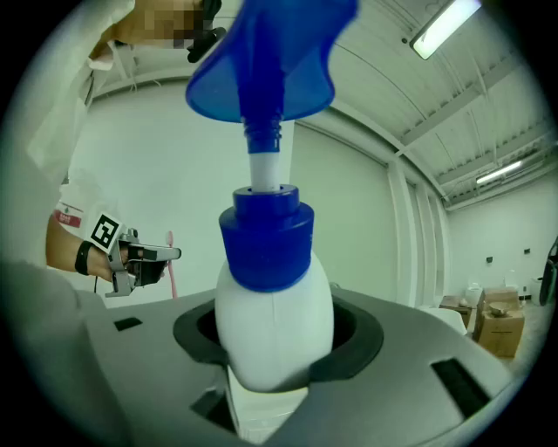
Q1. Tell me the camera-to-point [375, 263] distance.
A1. 118 centimeters.

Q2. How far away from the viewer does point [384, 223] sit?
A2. Roughly 136 centimeters from the viewpoint.

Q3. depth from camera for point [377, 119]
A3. Point [377, 119] sits about 126 centimeters away.

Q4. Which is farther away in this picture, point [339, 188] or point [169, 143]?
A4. Point [339, 188] is further away.

